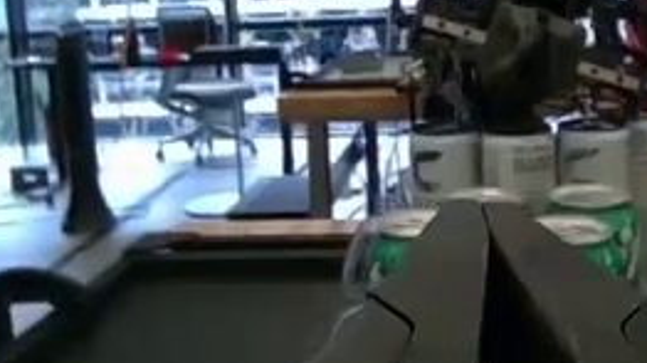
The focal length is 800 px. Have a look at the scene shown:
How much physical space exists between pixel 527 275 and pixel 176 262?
664 millimetres

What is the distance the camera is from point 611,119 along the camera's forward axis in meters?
0.560

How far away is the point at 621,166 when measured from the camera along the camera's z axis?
1.767ft

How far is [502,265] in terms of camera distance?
0.279ft

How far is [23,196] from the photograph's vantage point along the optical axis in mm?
3917

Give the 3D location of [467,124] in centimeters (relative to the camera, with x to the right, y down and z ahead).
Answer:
(10.6, -4.2, 57.5)

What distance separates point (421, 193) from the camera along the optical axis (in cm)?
59.2

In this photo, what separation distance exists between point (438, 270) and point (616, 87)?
52.6 centimetres

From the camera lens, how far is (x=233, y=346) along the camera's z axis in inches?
22.63

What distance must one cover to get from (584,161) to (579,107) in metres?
0.055

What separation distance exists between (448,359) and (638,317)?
1.9cm

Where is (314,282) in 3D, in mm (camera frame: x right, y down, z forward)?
(-5, 81, 666)

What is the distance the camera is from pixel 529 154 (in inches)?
21.68

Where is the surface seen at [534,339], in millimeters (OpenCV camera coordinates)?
(20, 15, 75)

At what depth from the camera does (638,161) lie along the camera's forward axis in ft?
1.790

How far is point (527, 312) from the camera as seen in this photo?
7.7 centimetres
